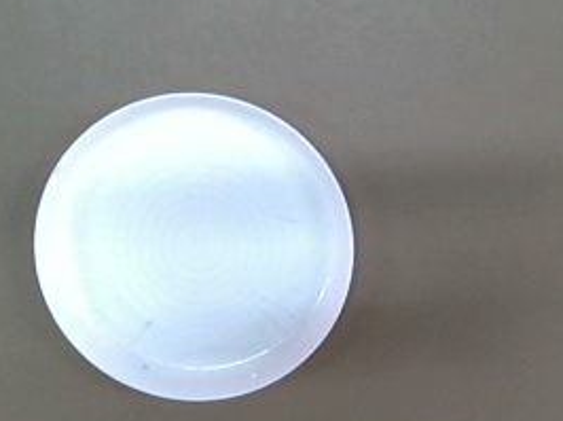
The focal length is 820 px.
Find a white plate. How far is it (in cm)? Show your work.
Pixel: (191, 227)
Edge pixels: (34, 246), (352, 246)
Span in the image = 352 − 34 = 318 px
Physical span ≈ 18.4 cm
Distance from the camera = focal length × physical span / span in the image = 820 × 18.4 / 318 = 47.4 cm
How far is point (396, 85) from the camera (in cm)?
48.1
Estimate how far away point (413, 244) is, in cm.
50.2
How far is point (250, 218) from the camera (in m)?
0.487
